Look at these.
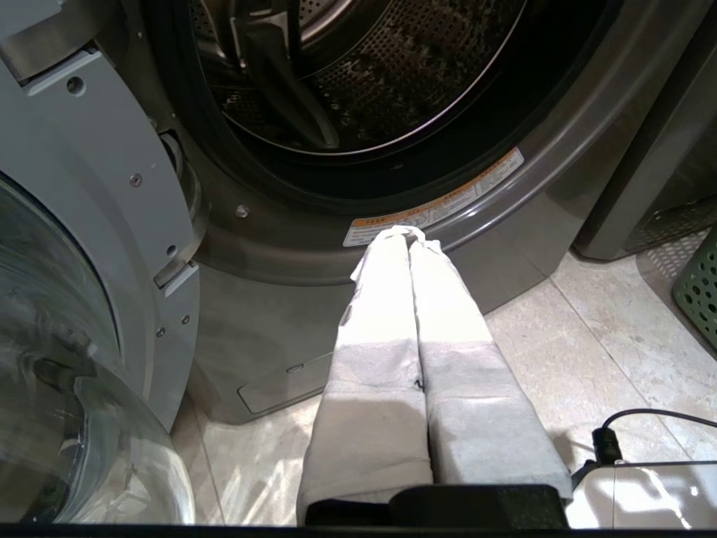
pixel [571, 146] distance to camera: 60.9 cm
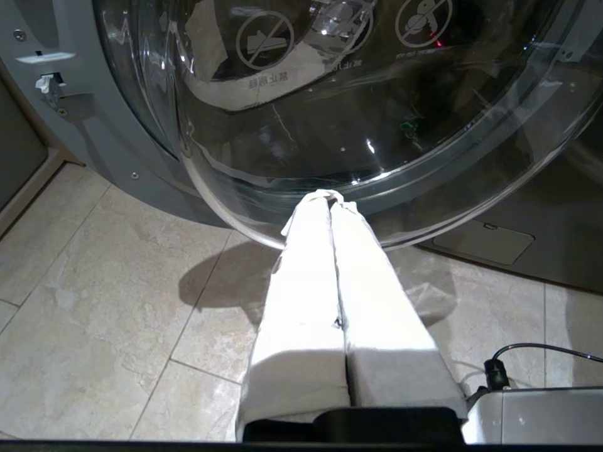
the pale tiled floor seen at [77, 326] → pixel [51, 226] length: 28.8 cm
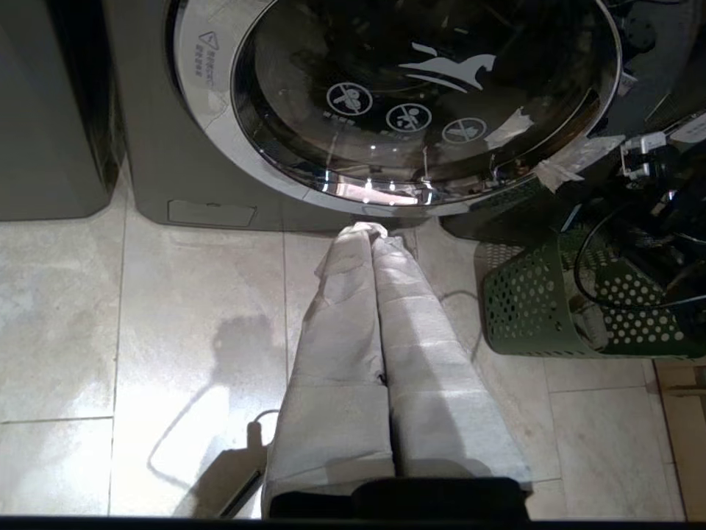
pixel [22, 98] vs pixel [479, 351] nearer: pixel [22, 98]
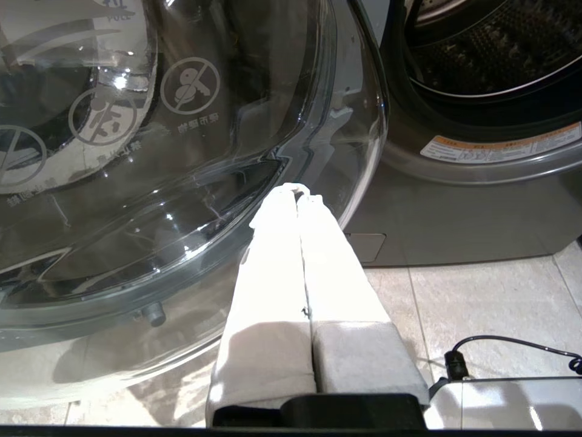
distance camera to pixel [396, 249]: 85.0 cm
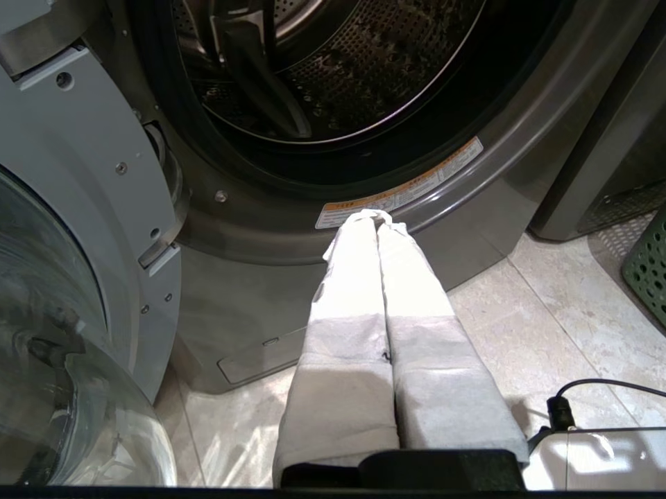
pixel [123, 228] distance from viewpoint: 30.9 cm
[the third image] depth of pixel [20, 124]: 64.0 cm
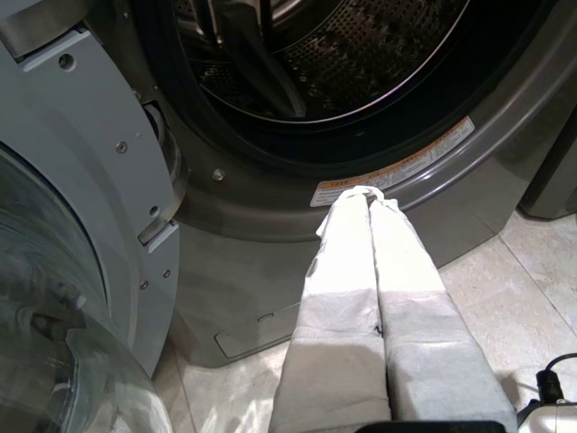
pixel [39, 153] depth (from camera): 26.4 cm
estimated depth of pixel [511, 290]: 83.0 cm
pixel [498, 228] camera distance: 84.5 cm
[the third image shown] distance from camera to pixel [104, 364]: 91.7 cm
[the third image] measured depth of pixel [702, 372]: 128.4 cm
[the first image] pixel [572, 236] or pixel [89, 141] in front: pixel [89, 141]
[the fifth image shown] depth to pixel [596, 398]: 77.9 cm
